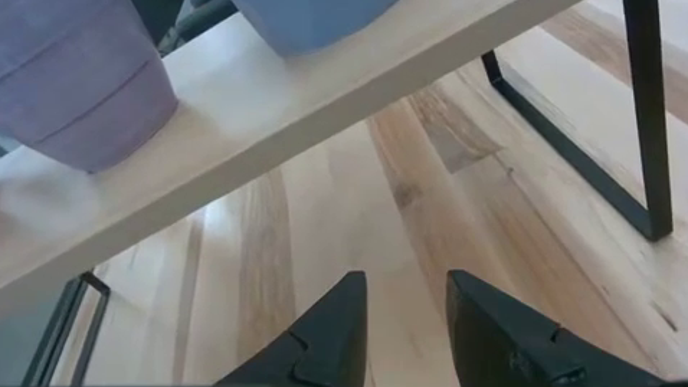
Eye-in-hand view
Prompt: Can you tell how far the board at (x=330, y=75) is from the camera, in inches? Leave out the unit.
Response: 7.0

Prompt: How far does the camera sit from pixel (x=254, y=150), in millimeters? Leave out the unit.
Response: 169

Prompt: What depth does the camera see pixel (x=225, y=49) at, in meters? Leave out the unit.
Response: 0.269

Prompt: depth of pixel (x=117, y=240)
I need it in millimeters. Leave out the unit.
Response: 182

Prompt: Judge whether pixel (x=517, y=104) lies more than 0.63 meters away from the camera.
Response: no

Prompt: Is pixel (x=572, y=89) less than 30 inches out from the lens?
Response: yes

